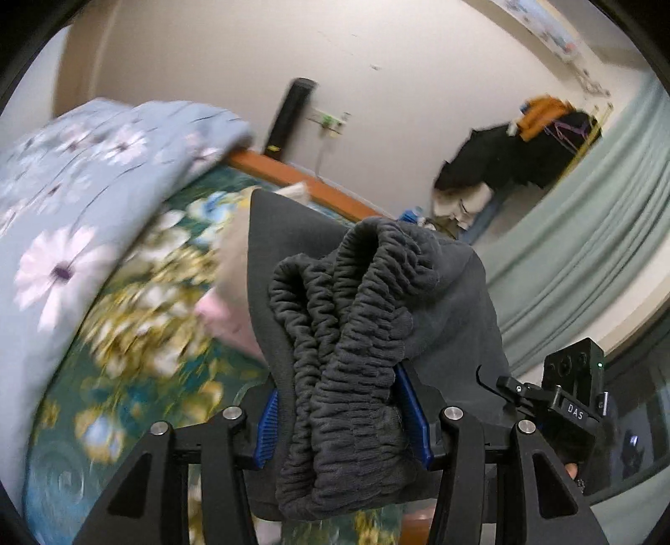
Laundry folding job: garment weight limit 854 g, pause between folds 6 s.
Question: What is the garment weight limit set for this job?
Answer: The garment weight limit is 854 g.

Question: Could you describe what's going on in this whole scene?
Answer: A gripper with black arms and blue pads is holding a bunched dark grey garment over a bed with floral bedding. Behind it are a pale wall with a power socket, some clothes hanging up and a light green curtain. Another black gripper device is visible at the right.

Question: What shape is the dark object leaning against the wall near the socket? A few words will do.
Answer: Long, slim bar

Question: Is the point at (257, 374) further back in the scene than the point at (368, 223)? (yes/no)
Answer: Yes

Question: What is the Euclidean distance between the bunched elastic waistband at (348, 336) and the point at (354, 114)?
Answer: 1743 millimeters

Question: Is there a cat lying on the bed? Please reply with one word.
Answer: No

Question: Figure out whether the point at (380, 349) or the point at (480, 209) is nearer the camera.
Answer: The point at (380, 349)

